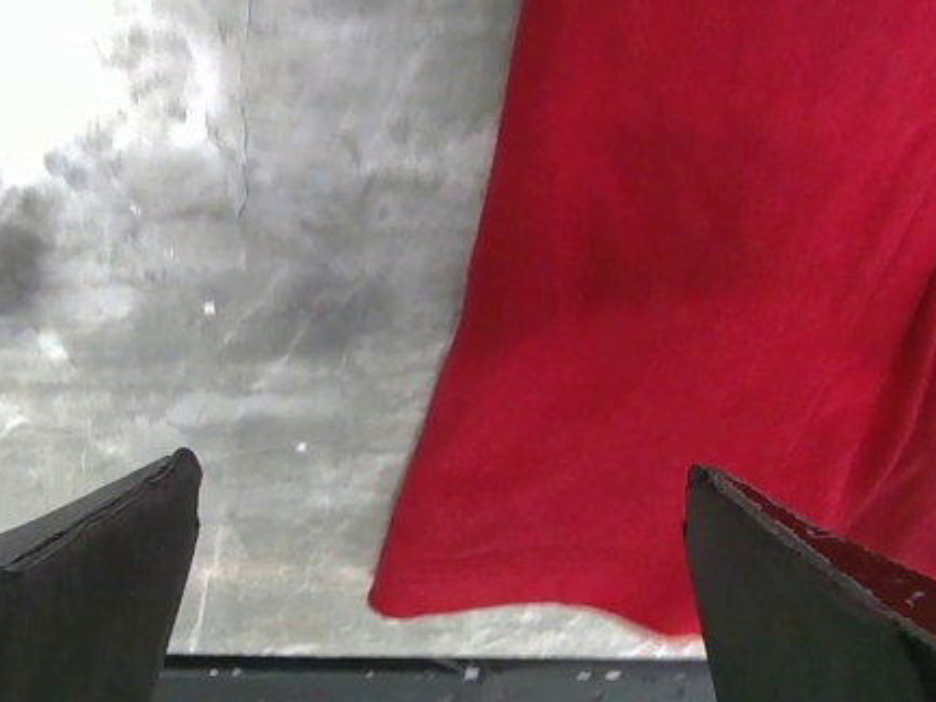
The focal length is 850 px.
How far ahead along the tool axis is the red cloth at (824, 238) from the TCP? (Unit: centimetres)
6.8 cm or so.
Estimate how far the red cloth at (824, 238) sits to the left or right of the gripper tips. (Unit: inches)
Best guess: 3.4 in to the right.
